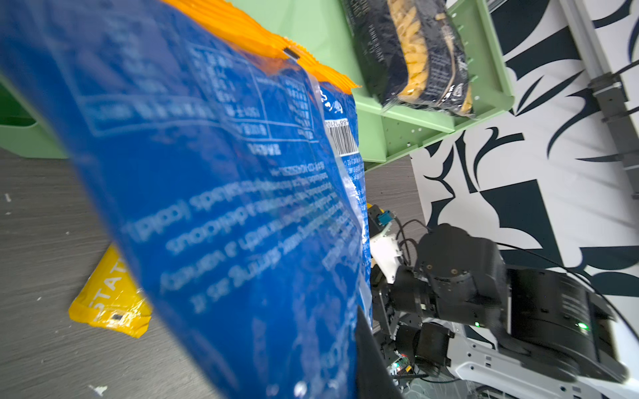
closer one? the spot at (x=316, y=82) / the spot at (x=339, y=54)
The spot at (x=316, y=82)
Next: the spot at (x=461, y=165) or the spot at (x=459, y=371), which is closer to the camera?
The spot at (x=459, y=371)
quick check: the spot at (x=493, y=172) or the spot at (x=99, y=322) closer to cam?
The spot at (x=99, y=322)
How far away from the viewer does the spot at (x=337, y=60) sit in inches?
Approx. 9.4 in
Any idea how far the spot at (x=316, y=82) is from the spot at (x=459, y=371) in inches?
Approx. 21.1 in
Say how far the spot at (x=99, y=322) is from the spot at (x=337, y=60). (in inches)
Approx. 15.7 in
